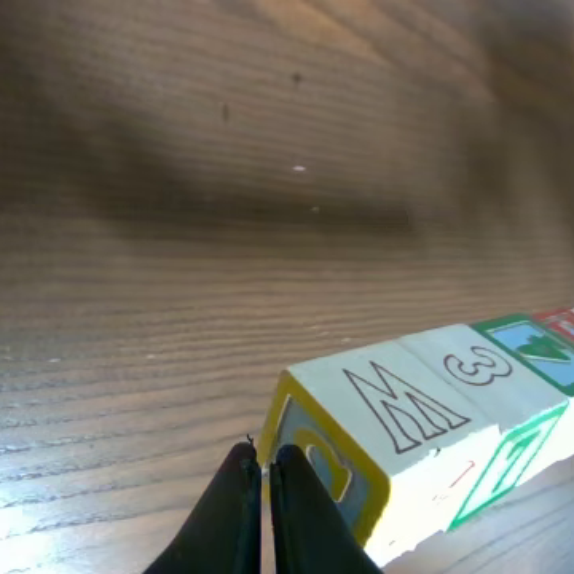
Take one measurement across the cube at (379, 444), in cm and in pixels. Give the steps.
Actual size ≈ 4.6 cm
Endpoints: (288, 366), (455, 510)
Size in pixels = √((455 - 288)² + (510 - 366)²) = 221 px
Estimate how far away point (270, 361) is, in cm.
20.3
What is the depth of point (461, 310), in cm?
28.2
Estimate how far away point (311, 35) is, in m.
0.21
